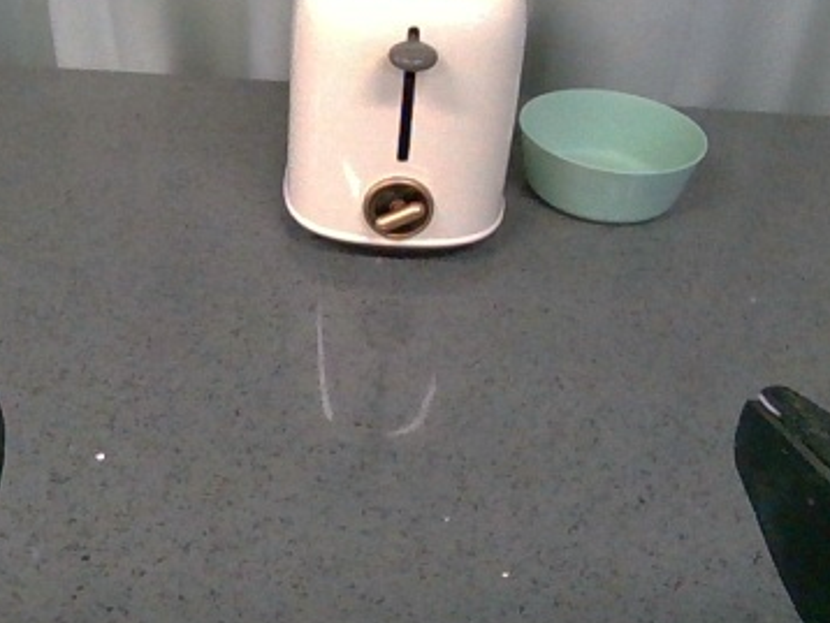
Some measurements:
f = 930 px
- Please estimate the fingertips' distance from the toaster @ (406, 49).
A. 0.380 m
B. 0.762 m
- A
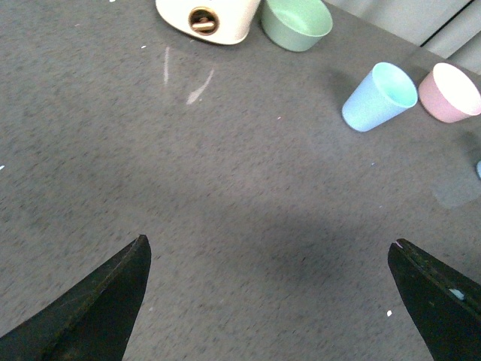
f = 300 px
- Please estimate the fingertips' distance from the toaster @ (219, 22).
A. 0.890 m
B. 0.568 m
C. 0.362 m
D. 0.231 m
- C
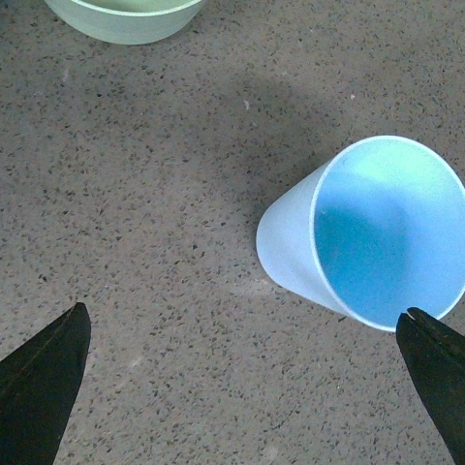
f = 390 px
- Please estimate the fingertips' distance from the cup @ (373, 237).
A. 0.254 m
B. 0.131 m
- B
